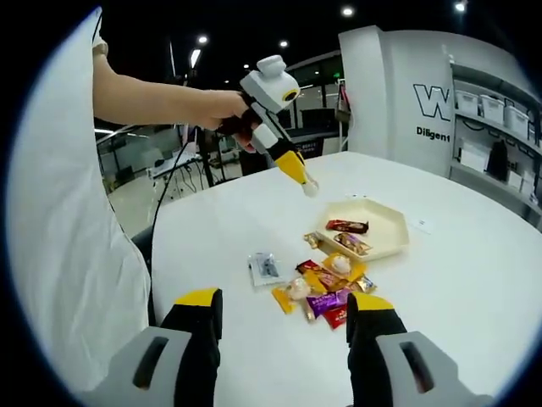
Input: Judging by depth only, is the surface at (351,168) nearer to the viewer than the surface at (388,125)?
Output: yes
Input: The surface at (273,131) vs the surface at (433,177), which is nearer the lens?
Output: surface at (273,131)
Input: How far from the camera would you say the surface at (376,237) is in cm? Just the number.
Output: 34.1
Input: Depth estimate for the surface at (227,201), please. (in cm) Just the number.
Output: 58.9
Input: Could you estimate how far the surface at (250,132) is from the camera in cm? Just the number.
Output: 24.6
